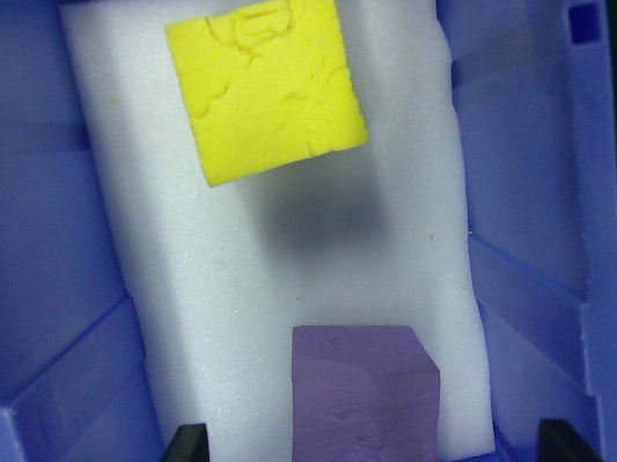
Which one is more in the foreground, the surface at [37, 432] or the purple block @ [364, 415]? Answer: the surface at [37, 432]
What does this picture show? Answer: A yellow block and a purple block sit on a white padded base inside a blue bin, with dark gripper tips at the bottom edge.
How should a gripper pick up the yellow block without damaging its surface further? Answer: Grip it gently on two opposite sides, since its surface is already creased and dented.
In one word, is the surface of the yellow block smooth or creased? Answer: Creased
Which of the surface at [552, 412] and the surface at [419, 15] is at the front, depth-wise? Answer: the surface at [552, 412]
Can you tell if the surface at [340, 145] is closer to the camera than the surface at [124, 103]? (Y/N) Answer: Y
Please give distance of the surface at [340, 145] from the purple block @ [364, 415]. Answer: 4.3 inches
